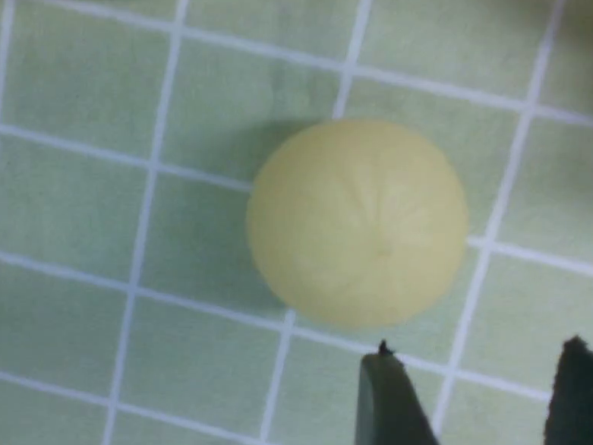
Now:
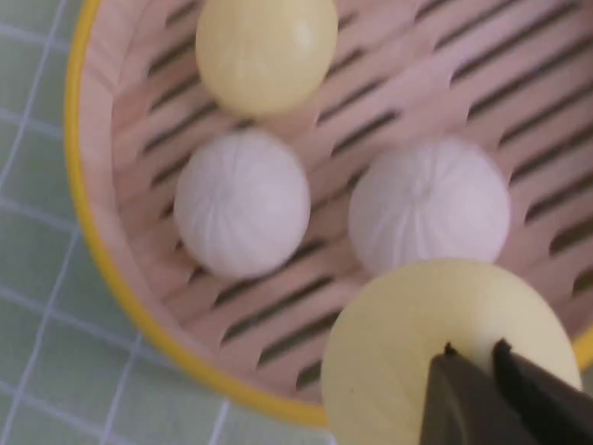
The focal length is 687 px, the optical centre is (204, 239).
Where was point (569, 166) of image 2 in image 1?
out of view
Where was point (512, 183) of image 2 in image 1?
out of view
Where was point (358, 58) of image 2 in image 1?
out of view
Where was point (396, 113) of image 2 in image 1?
out of view
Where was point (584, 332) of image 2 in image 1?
out of view
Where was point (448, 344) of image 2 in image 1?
moved
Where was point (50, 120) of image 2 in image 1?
out of view
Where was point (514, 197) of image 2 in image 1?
out of view
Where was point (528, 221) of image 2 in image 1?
out of view
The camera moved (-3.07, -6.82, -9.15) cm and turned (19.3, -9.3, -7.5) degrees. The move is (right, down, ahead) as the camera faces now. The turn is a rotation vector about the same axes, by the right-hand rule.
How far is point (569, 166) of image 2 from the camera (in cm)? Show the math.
Same point in image 1: out of view, so can't triangulate
Estimated depth ≈ 24.7 cm
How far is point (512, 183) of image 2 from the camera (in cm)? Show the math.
Same point in image 1: out of view, so can't triangulate
Estimated depth ≈ 25.6 cm
